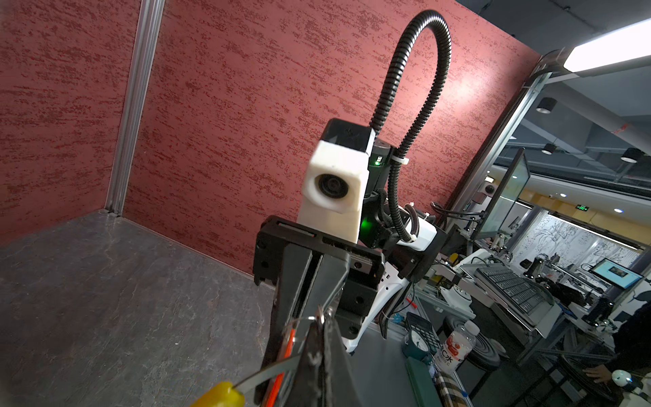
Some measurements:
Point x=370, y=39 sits 63.0cm from the camera.
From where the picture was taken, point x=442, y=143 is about 70.1cm away.
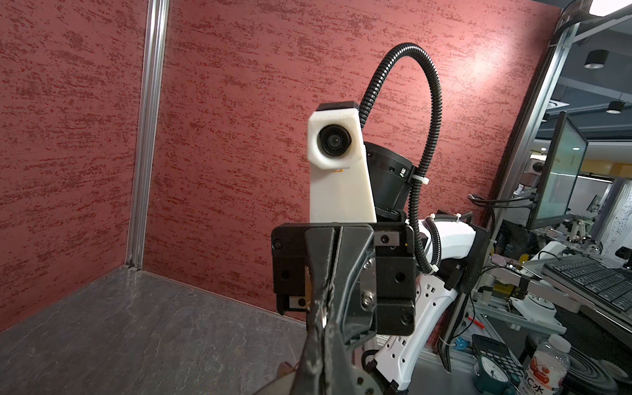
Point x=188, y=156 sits 79.3cm from the camera.
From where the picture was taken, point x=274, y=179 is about 77.1cm away.
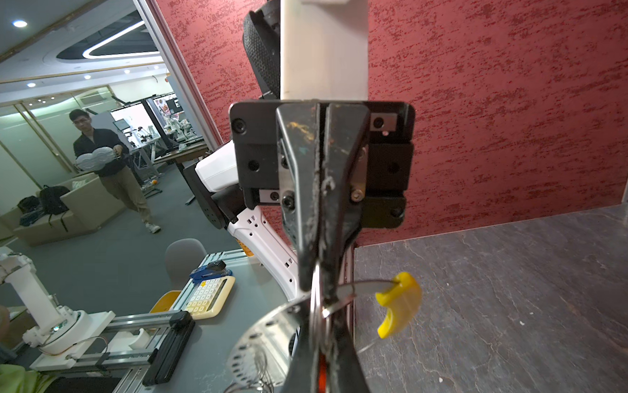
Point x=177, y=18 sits 55.6cm from the camera.
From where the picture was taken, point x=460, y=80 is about 52.7cm away.
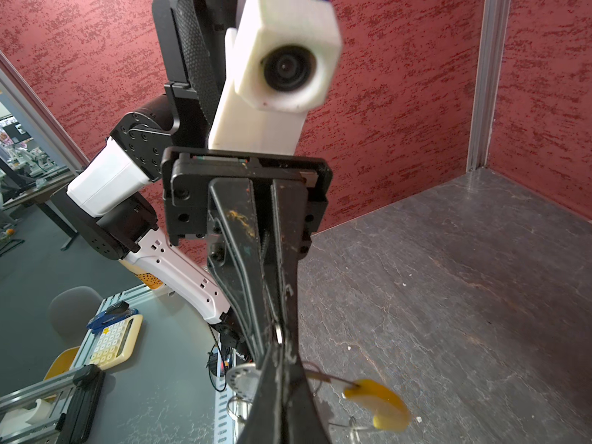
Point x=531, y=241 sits 56.9cm from the camera.
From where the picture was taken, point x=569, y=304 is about 46.8cm away.
